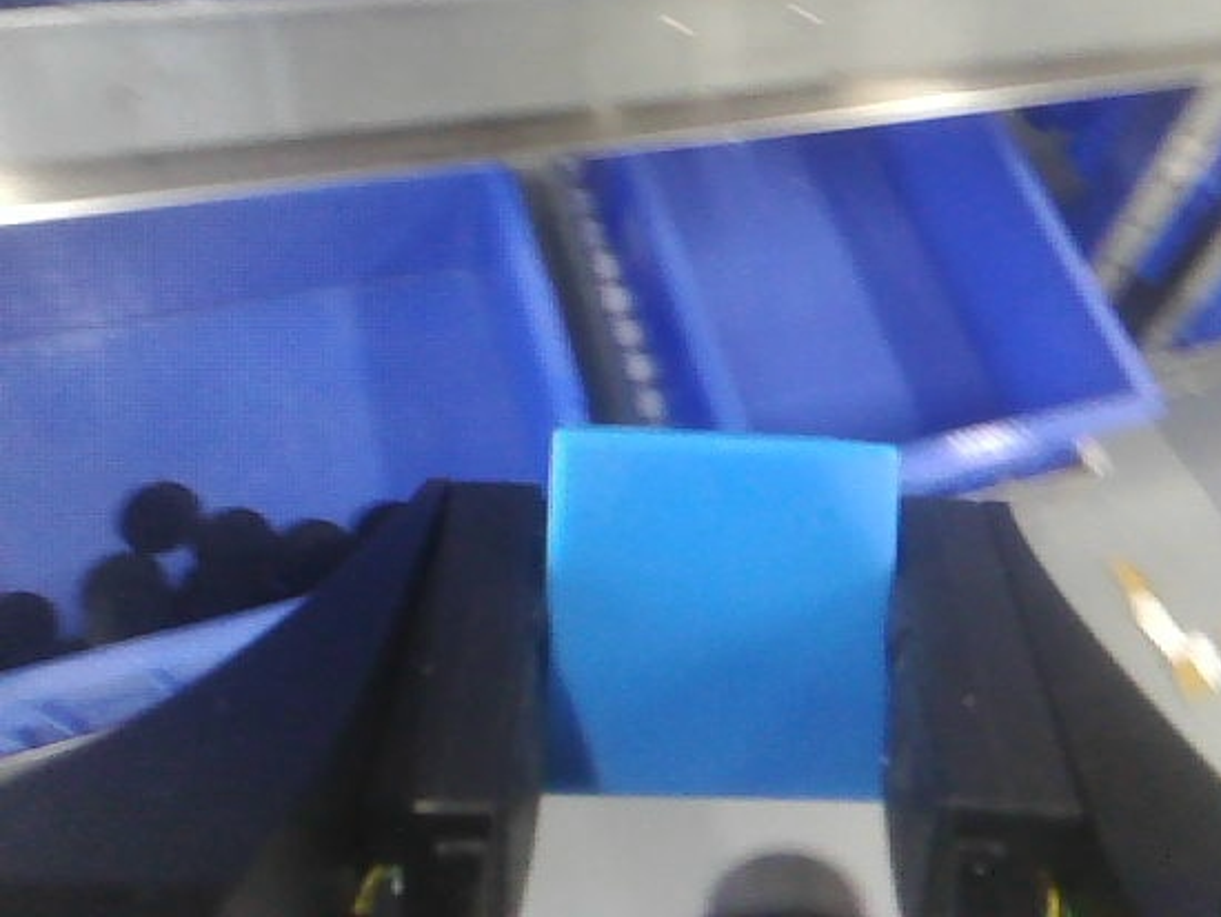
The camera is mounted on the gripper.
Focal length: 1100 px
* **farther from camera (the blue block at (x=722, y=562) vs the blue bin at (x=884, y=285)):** the blue bin
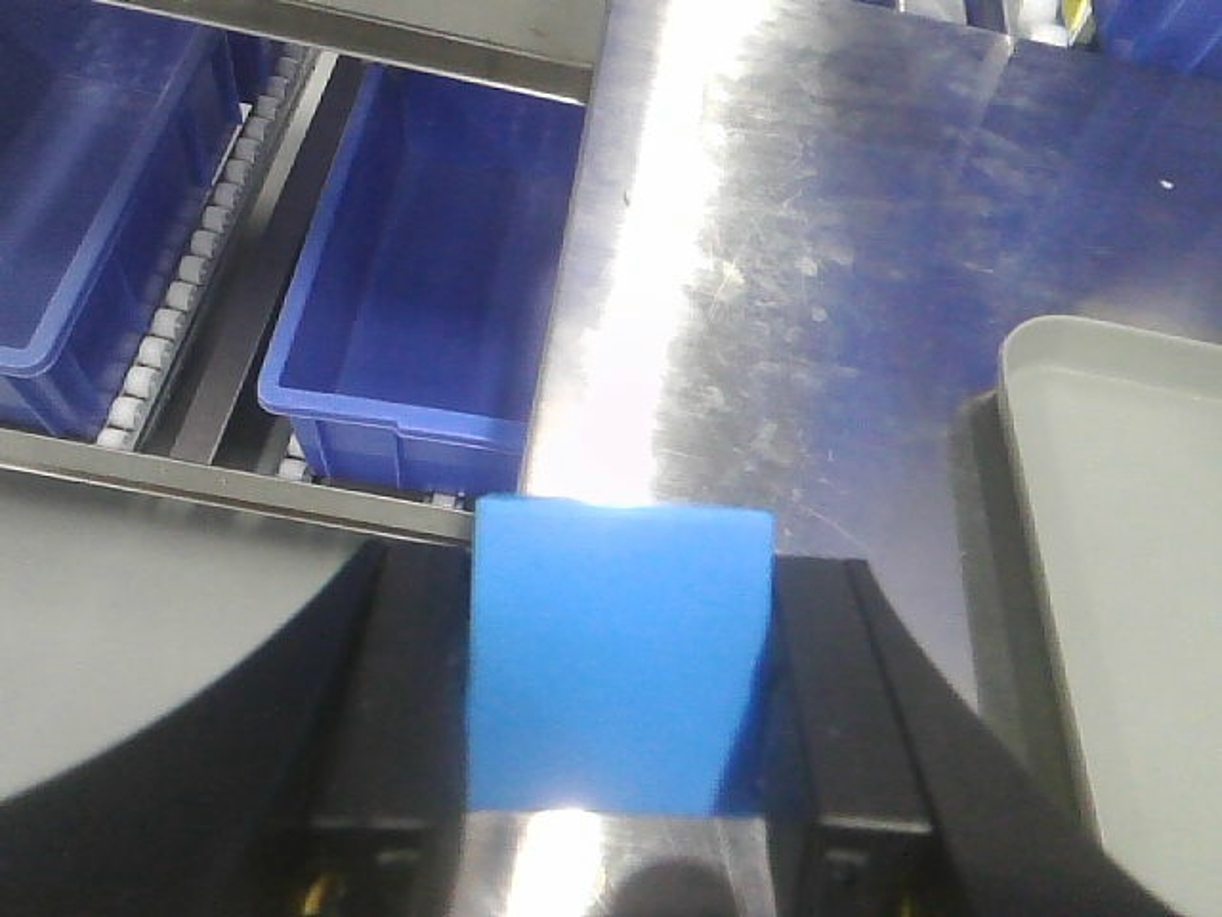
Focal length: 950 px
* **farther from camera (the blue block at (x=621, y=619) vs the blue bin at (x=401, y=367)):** the blue bin
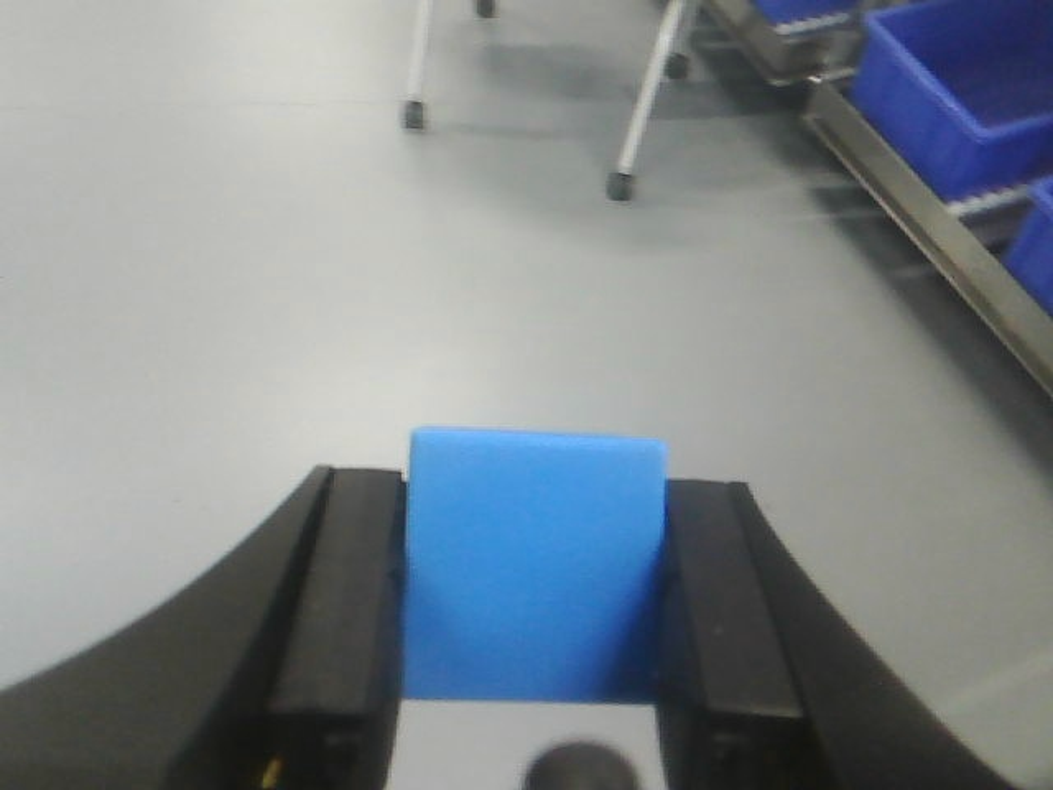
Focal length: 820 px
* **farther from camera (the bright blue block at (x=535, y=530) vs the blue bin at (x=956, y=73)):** the blue bin
